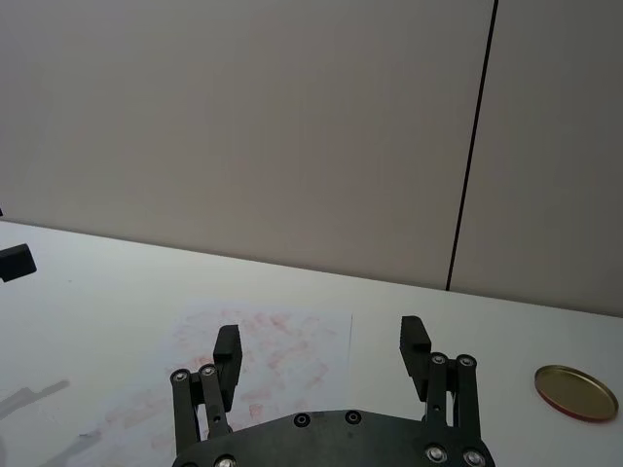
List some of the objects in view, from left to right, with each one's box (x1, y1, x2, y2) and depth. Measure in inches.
white paper sheet: [68, 303, 351, 467]; 15.6 in
gold jar lid: [534, 365, 618, 422]; 14.2 in

